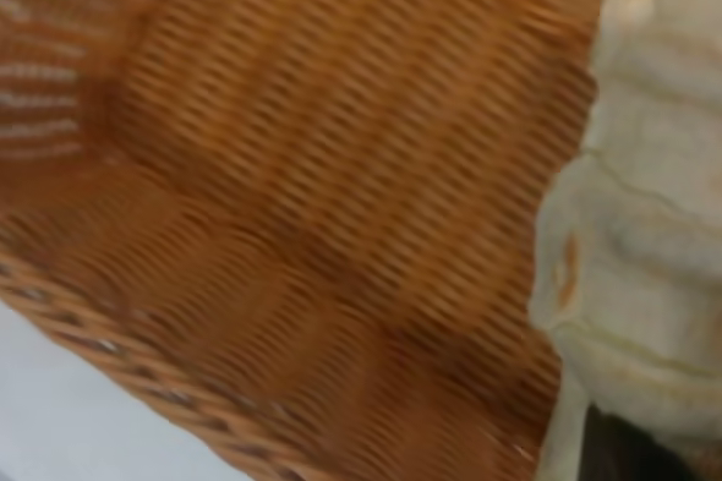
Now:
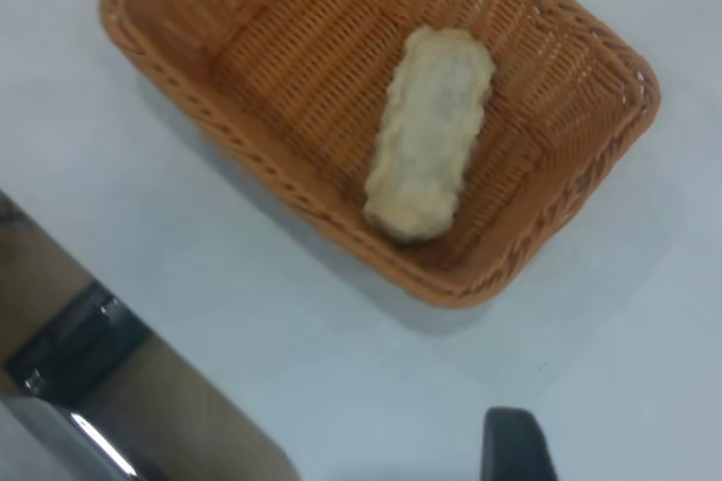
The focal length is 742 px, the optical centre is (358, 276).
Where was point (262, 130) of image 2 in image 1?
[220, 228]
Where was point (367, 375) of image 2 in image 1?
out of view
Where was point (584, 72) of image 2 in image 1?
out of view
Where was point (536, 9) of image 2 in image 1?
out of view
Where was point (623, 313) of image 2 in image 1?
out of view
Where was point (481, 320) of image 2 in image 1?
out of view
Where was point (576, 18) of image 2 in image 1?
out of view
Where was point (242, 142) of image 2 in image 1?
[156, 370]
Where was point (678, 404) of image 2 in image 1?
out of view
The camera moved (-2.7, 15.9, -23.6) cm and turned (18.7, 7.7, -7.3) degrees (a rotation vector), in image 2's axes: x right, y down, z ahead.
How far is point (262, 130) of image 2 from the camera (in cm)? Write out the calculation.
Same point in image 1: (220, 228)
Lens distortion: small
With the camera's turn undone = (220, 228) rotated by (-18.7, -7.7, 7.3) degrees = (99, 452)
Shift in y = 452 - 130 = 322 px
Pixels from centre = 452 - 276 = 176 px
Depth = (focal length * move down - pixels from centre * move ahead) / shift = (742 * 15.9 - 176 * (-23.6)) / 322 = (11797.8 - (-4153.6)) / 322 = 15951.4 / 322 = 49.5 cm
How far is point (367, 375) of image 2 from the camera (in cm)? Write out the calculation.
Same point in image 1: out of view, so can't triangulate
Estimated depth ~ 47.8 cm
